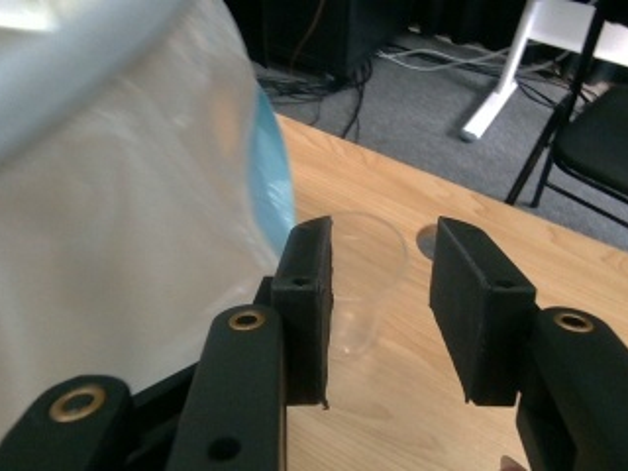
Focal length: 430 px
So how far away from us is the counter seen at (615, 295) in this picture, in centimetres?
The counter seen at (615, 295) sits about 34.8cm away.
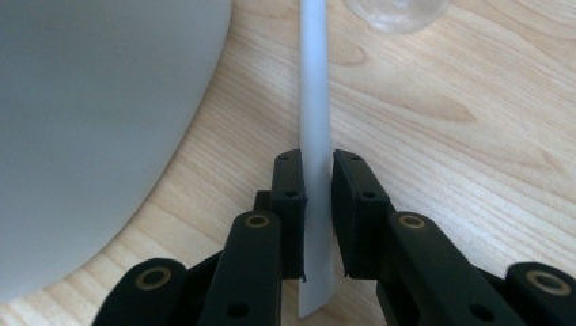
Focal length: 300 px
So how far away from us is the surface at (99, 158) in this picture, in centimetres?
The surface at (99, 158) sits about 7.9cm away.
